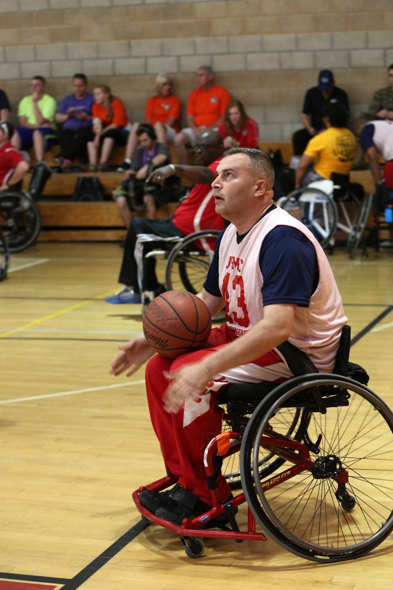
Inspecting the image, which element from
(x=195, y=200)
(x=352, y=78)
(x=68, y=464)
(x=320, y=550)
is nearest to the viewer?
(x=320, y=550)

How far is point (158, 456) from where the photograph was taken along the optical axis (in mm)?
5504

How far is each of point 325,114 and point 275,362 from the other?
10.5m

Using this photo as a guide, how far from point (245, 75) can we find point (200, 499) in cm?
1460

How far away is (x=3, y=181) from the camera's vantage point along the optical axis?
1574cm

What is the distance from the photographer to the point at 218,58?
18531 mm

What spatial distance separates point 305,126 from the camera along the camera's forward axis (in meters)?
17.2

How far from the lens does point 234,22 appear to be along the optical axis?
18315 millimetres

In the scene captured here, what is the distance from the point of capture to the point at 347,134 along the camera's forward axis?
47.5 feet

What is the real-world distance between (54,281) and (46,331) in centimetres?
352

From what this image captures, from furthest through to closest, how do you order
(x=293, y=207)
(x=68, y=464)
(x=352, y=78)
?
(x=352, y=78) > (x=293, y=207) > (x=68, y=464)

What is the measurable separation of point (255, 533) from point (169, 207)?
12851mm

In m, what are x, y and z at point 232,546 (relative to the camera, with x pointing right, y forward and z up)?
(0.10, 4.24, -0.71)

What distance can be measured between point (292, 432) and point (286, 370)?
89cm

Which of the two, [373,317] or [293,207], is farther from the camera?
[293,207]

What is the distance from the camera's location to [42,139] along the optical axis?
746 inches

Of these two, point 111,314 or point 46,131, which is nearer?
point 111,314

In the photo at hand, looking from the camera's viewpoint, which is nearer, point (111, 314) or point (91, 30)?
point (111, 314)

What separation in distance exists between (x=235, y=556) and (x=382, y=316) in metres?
5.84

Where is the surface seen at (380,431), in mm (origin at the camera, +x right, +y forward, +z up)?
(726, 5918, -537)

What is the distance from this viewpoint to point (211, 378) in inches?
150

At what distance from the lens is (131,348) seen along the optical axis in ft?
15.0

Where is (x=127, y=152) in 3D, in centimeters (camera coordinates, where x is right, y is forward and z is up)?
(-83, 1805, 171)
